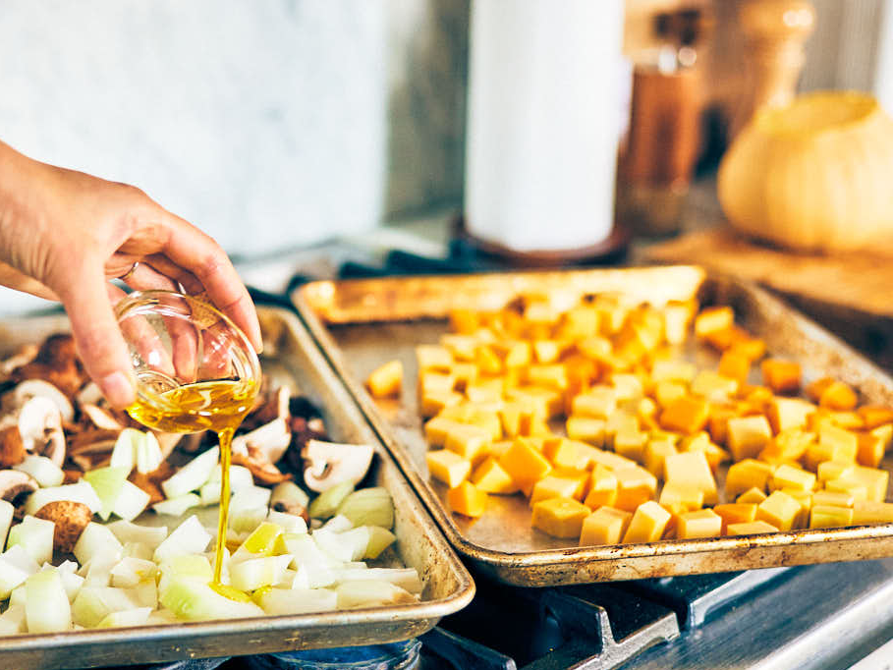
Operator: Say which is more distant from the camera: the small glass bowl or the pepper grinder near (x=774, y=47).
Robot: the pepper grinder
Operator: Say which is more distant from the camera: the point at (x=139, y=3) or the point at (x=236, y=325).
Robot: the point at (x=139, y=3)
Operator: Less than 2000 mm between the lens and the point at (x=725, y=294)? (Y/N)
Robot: Y
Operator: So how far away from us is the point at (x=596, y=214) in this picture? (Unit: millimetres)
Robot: approximately 1136 mm
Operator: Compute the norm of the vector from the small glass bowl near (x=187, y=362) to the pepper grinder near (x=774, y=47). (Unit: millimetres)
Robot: approximately 615 mm
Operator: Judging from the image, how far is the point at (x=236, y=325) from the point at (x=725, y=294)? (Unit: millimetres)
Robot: approximately 408 mm
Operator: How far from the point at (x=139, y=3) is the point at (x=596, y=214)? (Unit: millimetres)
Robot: approximately 330 mm
